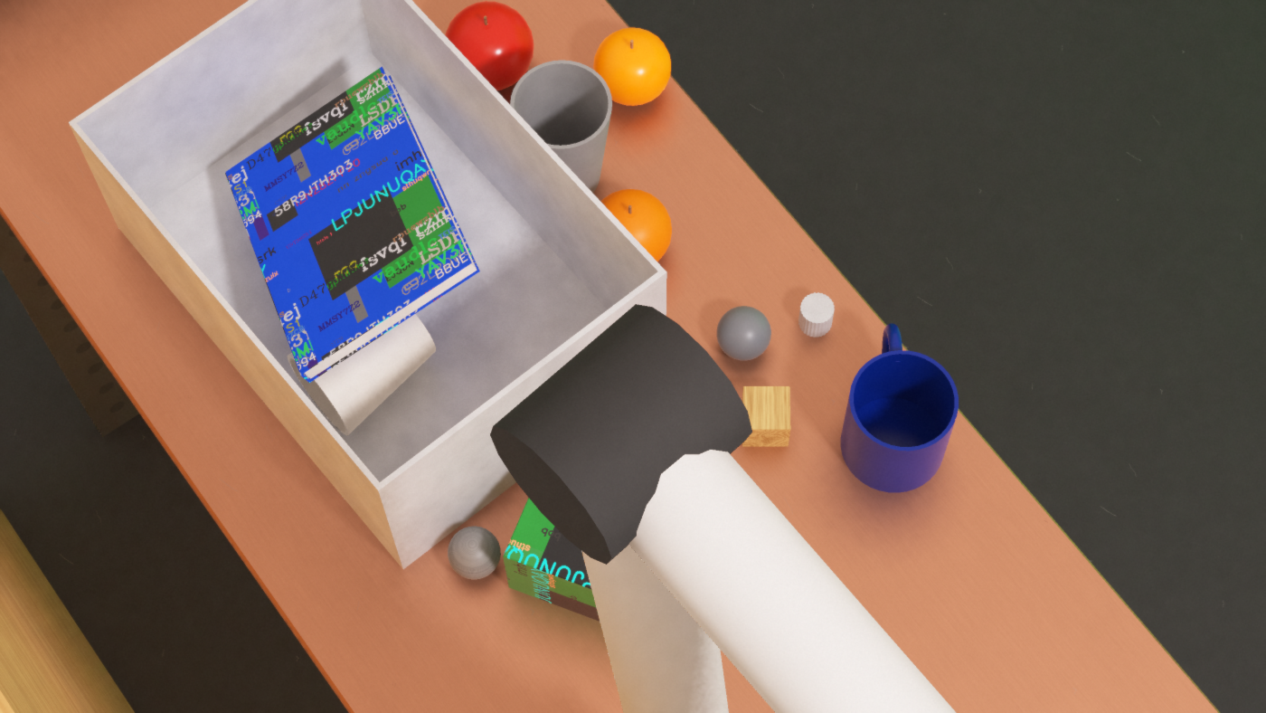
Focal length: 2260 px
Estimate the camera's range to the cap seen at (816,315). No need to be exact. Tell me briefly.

Depth: 1.8 meters.

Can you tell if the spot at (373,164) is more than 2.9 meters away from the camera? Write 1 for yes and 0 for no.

0

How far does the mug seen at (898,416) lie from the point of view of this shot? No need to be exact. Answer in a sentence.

Its depth is about 1.8 meters.

